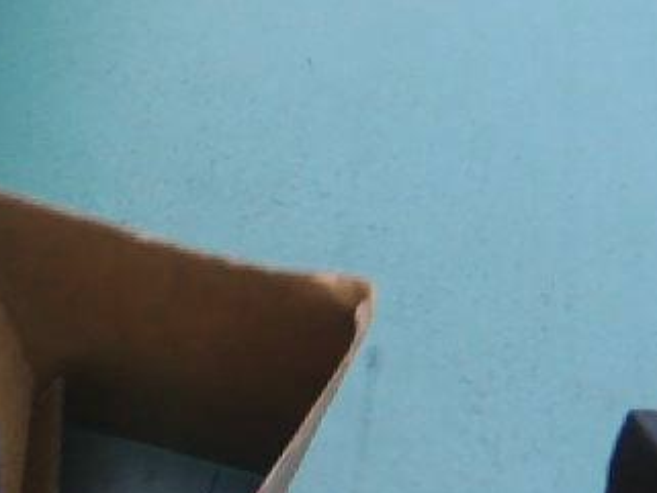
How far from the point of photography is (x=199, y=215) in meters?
0.435

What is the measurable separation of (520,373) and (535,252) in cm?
5.8

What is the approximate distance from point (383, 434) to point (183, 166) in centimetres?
14.4

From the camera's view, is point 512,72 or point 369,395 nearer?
point 369,395

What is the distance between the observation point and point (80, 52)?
1.509 ft

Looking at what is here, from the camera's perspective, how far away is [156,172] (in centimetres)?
44.0

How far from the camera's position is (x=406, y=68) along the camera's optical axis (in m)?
0.487

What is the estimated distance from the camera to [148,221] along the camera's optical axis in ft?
1.409

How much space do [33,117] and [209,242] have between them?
0.320 feet

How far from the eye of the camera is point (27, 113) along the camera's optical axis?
44.2 cm

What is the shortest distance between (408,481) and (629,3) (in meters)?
0.281

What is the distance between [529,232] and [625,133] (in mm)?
78

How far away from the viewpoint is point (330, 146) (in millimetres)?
460

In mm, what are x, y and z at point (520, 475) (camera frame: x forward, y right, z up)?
(412, 77, -91)

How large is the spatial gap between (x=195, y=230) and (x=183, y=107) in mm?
62

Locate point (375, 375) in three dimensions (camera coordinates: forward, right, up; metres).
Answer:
(0.418, 0.019, -0.053)

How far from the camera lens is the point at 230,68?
1.540ft

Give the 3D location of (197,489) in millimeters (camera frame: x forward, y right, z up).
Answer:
(387, -50, -93)

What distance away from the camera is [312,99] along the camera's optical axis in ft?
1.540
